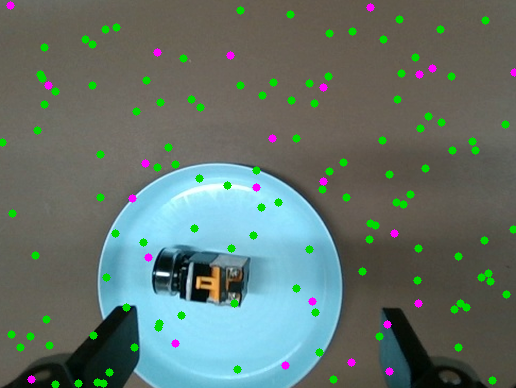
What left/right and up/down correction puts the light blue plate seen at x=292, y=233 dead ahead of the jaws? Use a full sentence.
For a straight-on approach to the light blue plate seen at x=292, y=233, shift the end effector 16 millimetres right and 4 millimetres up.

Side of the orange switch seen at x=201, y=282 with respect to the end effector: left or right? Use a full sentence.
From the hand's current position, the orange switch seen at x=201, y=282 is to the left.

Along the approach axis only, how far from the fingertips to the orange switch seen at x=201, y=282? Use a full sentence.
Only counting the approach direction, the orange switch seen at x=201, y=282 is forward of the fingertip plane by 124 millimetres.

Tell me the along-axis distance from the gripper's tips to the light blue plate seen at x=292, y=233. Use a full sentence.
Along where the gripper points, the separation between its tips and the light blue plate seen at x=292, y=233 is 153 millimetres.

